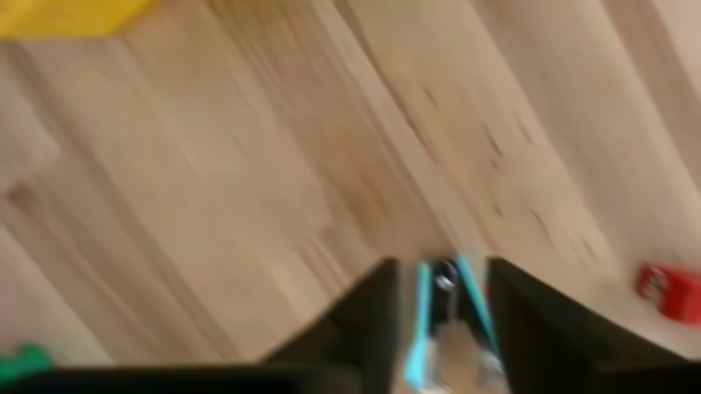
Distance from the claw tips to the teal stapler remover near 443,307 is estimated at 7.0 cm.
